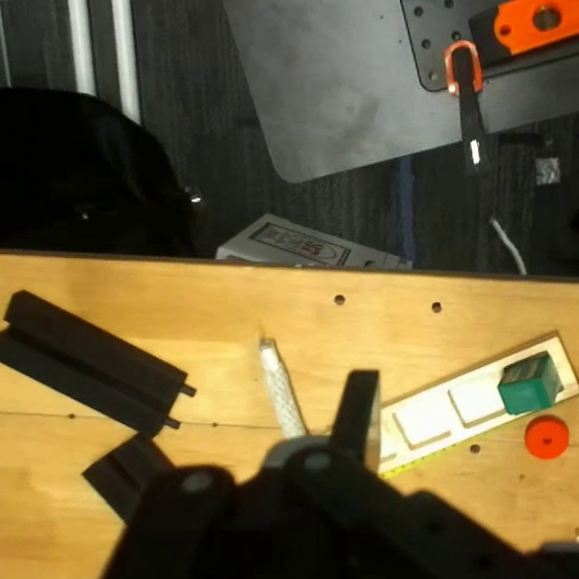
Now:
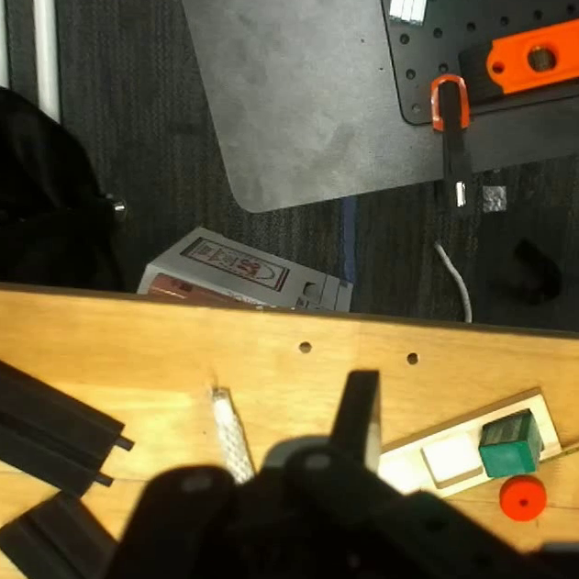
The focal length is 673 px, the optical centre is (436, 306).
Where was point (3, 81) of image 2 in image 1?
[90, 90]
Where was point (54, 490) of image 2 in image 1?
[132, 432]
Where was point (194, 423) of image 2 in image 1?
[247, 371]
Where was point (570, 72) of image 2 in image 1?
[574, 28]
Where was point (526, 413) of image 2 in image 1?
[544, 355]
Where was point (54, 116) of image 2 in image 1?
[136, 119]
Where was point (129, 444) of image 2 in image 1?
[192, 391]
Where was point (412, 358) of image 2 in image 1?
[436, 307]
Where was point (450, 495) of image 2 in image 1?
[477, 438]
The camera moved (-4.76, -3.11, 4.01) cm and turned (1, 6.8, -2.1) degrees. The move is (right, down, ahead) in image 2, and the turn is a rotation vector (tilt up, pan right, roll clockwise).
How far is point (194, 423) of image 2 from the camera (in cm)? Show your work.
Match in image 1: (247, 371)
Lens distortion: small
With the camera's turn undone = (247, 371) rotated by (-1, -6.8, 2.1) degrees = (154, 377)
Disparity in y = 377 − 423 = -46 px
Pixels from centre = 377 − 306 = 71 px
Depth = (focal length × move down − pixels from centre × move ahead) ÷ disparity = (673 × (-3.11) − 71 × 4.01) ÷ (-46) = (-2093.03 − 284.71) ÷ (-46) = -2377.74 ÷ (-46) = 51.7 cm
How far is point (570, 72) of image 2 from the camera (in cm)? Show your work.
Match in image 1: (574, 28)
Lens distortion: small
With the camera's turn undone = (574, 28) rotated by (-1, -6.8, 2.1) degrees = (501, 50)
Disparity in x = 501 − 570 = -69 px
Pixels from centre = 501 − 436 = 65 px
Depth = (focal length × move right − pixels from centre × move ahead) ÷ disparity = (673 × (-4.76) − 65 × 4.01) ÷ (-69) = (-3203.48 − 260.65) ÷ (-69) = -3464.13 ÷ (-69) = 50.2 cm
